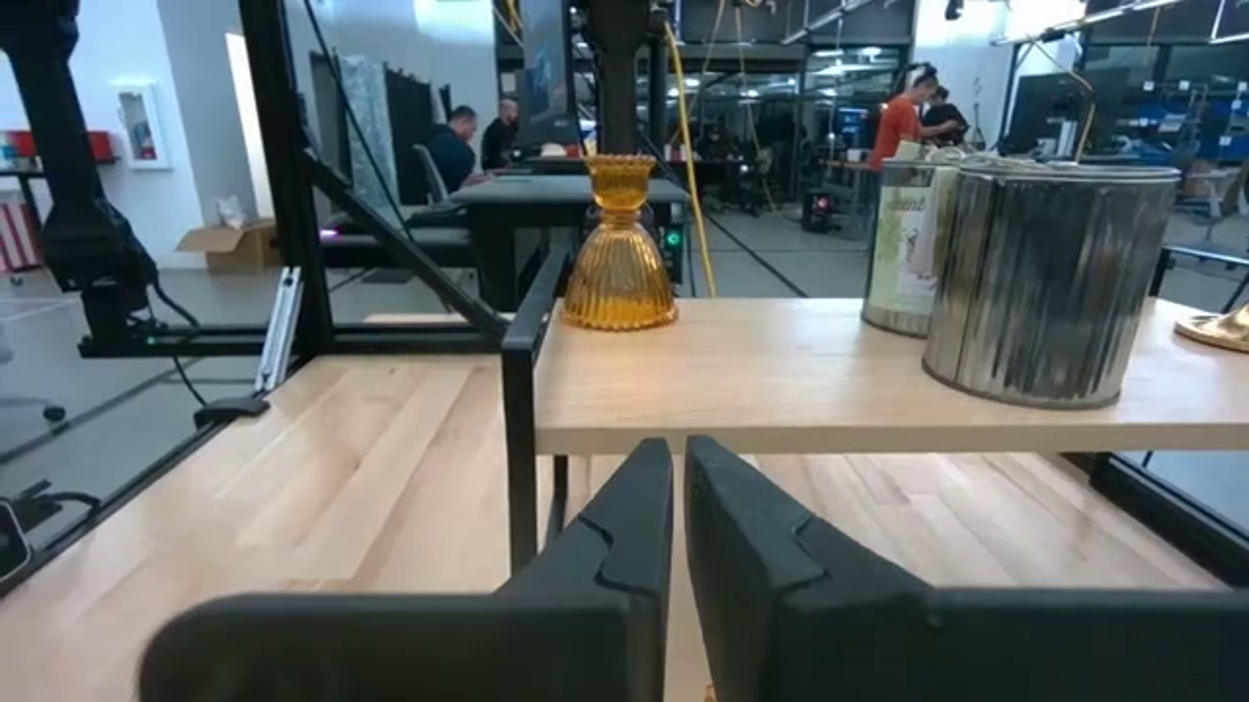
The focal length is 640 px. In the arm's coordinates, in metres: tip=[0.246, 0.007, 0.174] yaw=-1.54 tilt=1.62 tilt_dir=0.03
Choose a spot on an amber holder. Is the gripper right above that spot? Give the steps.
Amber holder: at (1220, 330)
Where the gripper would land: below the picture
Gap right in the picture ≈ 0.311 m
Gap up in the picture ≈ 0.228 m
Picture right, in the arm's axes = (cos(yaw), sin(yaw)) = (cos(-1.54), sin(-1.54)) = (0.031, -1.000)
Picture up, in the arm's axes = (-sin(yaw), cos(yaw)) = (1.000, 0.031)
Move = gap right × picture right + gap up × picture up = 0.311 × (0.031, -1.000) + 0.228 × (1.000, 0.031) = (0.238, -0.304) m
Target = tip + move = (0.246, 0.007) + (0.238, -0.304) = (0.484, -0.297) m
Length of the move = √(0.238² + (-0.304)²) = 0.386 m
Lined up (within 0.02 m)? 0.386 ≥ 0.02, so no
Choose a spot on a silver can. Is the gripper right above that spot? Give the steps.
Silver can: at (1050, 256)
Where the gripper would land: below the picture
Gap right in the picture ≈ 0.152 m
Gap up in the picture ≈ 0.141 m
Picture right, in the arm's axes = (cos(yaw), sin(yaw)) = (cos(-1.54), sin(-1.54)) = (0.031, -1.000)
Picture up, in the arm's axes = (-sin(yaw), cos(yaw)) = (1.000, 0.031)
Move = gap right × picture right + gap up × picture up = 0.152 × (0.031, -1.000) + 0.141 × (1.000, 0.031) = (0.146, -0.148) m
Target = tip + move = (0.246, 0.007) + (0.146, -0.148) = (0.392, -0.141) m
Length of the move = √(0.146² + (-0.148)²) = 0.208 m
Lined up (within 0.02 m)? 0.208 ≥ 0.02, so no
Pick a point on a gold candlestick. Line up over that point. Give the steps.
Gold candlestick: at (617, 301)
Where the gripper would land: below the picture
Gap right in the picture ≈ -0.012 m
Gap up in the picture ≈ 0.250 m
Picture right, in the arm's axes = (cos(yaw), sin(yaw)) = (cos(-1.54), sin(-1.54)) = (0.031, -1.000)
Picture up, in the arm's axes = (-sin(yaw), cos(yaw)) = (1.000, 0.031)
Move = gap right × picture right + gap up × picture up = -0.012 × (0.031, -1.000) + 0.250 × (1.000, 0.031) = (0.250, 0.020) m
Target = tip + move = (0.246, 0.007) + (0.250, 0.020) = (0.496, 0.027) m
Length of the move = √(0.250² + 0.020²) = 0.251 m
Already lined up (within 0.02 m)? 0.251 ≥ 0.02, so no
